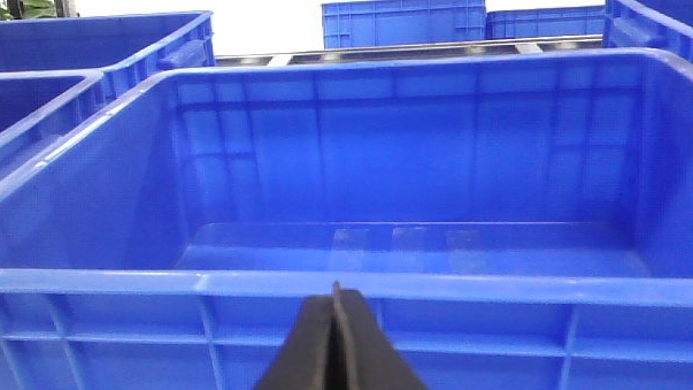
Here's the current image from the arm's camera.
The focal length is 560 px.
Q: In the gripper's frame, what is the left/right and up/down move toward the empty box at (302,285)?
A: left: 0.011 meters, then down: 0.042 meters
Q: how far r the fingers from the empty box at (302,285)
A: around 0.099 meters
